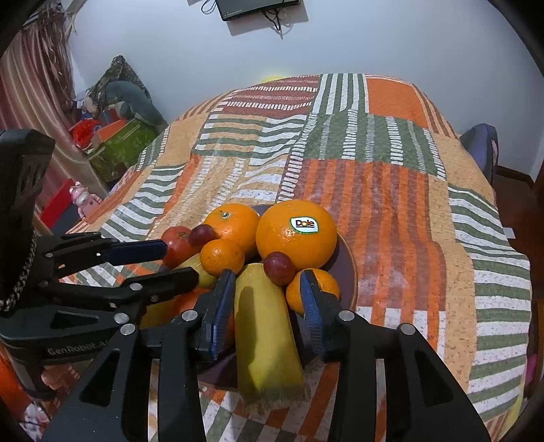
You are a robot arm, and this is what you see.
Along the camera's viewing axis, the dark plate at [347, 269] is 15.9cm out.
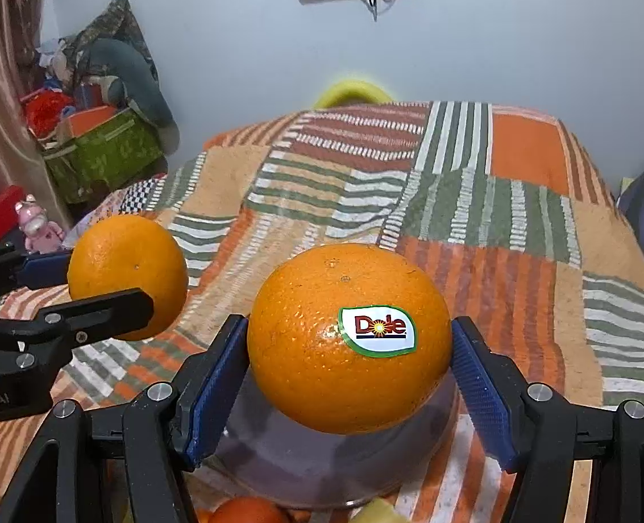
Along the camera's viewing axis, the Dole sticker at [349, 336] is 8.9cm out.
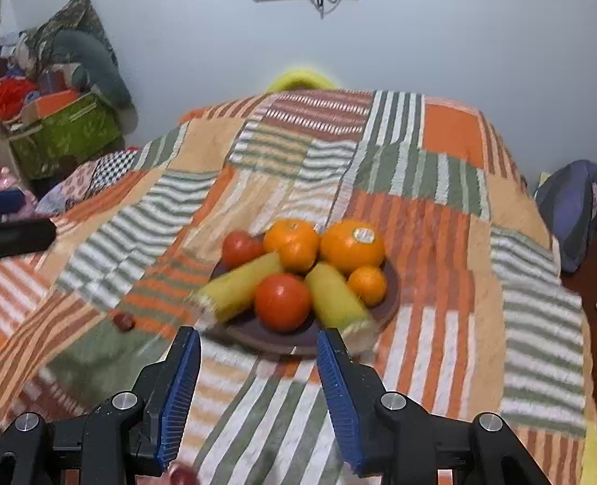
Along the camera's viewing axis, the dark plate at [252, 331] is 28.8cm out.
